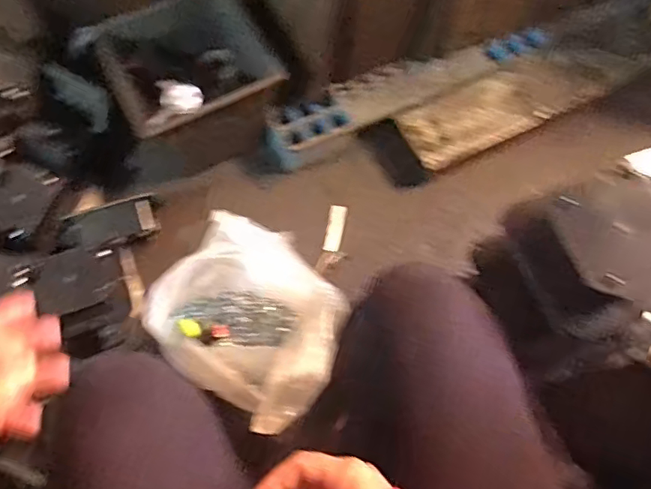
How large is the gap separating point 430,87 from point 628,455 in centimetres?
70.9

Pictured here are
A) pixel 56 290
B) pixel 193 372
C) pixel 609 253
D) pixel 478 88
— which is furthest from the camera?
pixel 478 88

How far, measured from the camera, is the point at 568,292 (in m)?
0.507

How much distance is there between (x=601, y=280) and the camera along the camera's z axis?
1.565 ft

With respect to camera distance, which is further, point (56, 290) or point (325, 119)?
point (325, 119)

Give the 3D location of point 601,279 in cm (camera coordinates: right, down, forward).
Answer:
(23.6, 3.0, 47.7)

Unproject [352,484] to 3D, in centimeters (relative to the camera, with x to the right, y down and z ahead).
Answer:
(1.9, 16.7, 38.7)

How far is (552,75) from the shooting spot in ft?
3.520

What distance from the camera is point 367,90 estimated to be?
104.2cm

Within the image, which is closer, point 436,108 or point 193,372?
point 193,372

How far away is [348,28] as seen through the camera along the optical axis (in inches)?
34.89

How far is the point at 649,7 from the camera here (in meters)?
1.110

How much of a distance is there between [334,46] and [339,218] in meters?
0.297

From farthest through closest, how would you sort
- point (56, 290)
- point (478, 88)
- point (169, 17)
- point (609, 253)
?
point (478, 88)
point (169, 17)
point (56, 290)
point (609, 253)

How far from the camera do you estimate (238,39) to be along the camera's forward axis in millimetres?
993

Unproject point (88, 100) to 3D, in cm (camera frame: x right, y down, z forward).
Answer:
(-42.1, -25.6, 99.0)

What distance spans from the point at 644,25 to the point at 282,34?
0.751 meters

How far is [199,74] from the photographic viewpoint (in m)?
1.015

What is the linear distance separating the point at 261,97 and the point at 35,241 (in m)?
0.456

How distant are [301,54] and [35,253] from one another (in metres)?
0.552

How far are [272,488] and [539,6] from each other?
3.311 ft

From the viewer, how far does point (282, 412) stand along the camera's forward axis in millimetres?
514

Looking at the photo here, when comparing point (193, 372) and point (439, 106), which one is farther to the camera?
point (439, 106)
